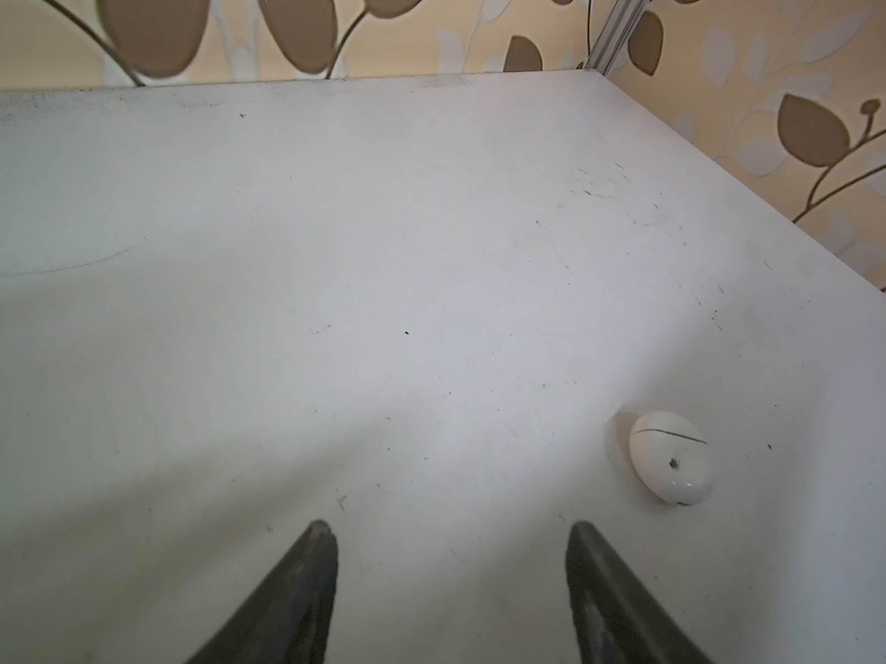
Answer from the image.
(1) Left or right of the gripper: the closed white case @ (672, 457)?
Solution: right
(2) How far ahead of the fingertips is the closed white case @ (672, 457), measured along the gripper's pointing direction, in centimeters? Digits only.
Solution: 9.1
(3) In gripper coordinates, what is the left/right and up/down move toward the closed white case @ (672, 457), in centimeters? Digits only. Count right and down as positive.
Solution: (12.2, 6.3)
